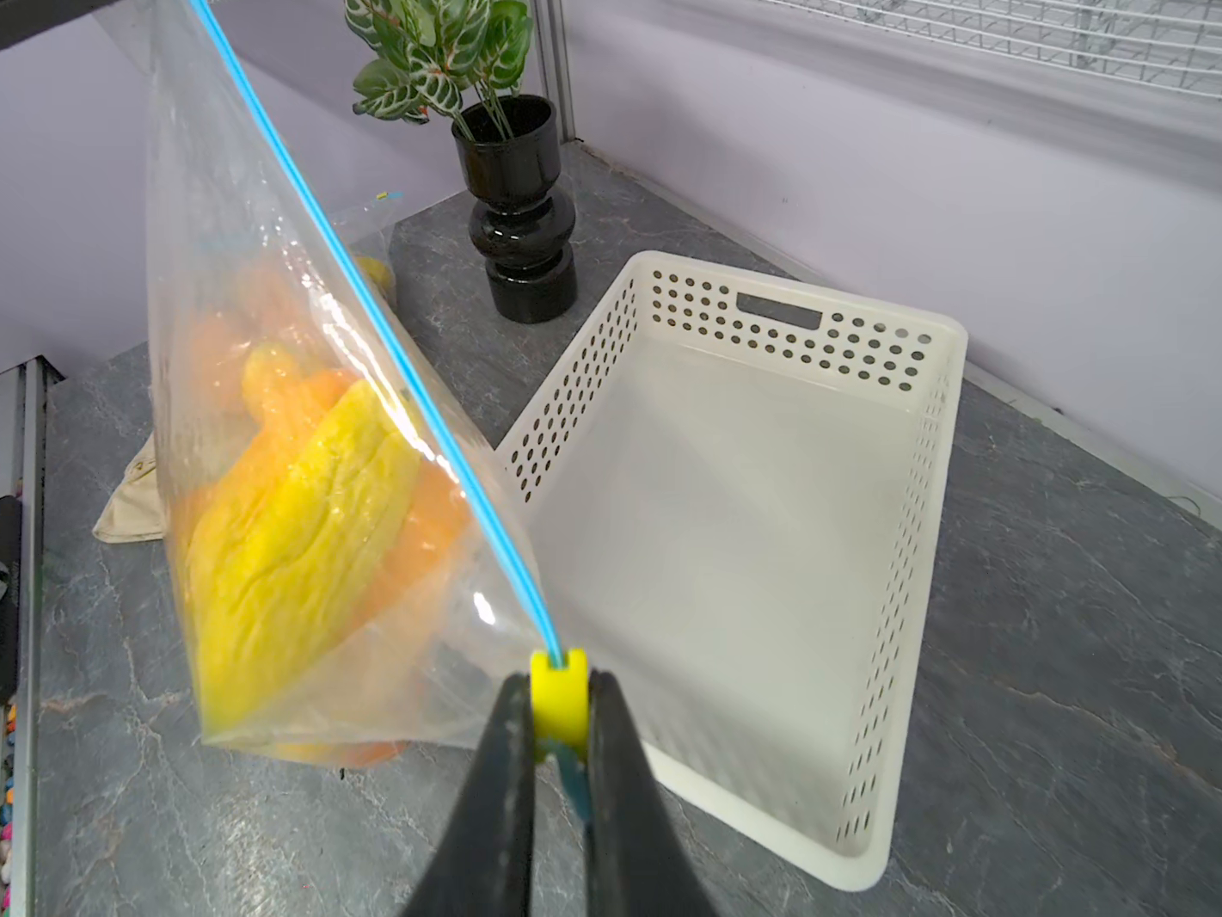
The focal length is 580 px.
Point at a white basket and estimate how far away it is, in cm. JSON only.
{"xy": [722, 452], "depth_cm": 45.1}
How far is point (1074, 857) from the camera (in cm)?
27.9
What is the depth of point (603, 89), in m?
0.762
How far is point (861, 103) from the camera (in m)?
0.489
